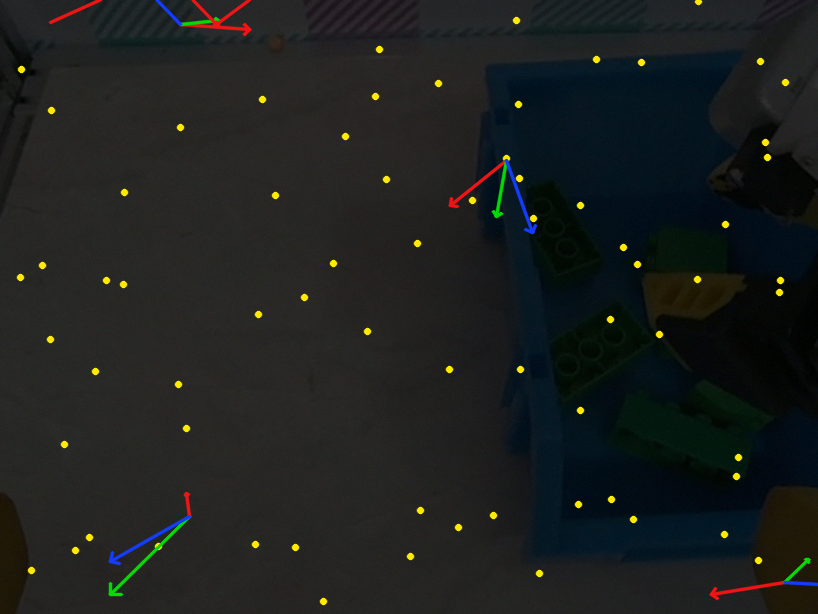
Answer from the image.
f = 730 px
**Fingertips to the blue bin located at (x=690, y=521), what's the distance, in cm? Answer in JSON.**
{"estimate_cm": 27.8}

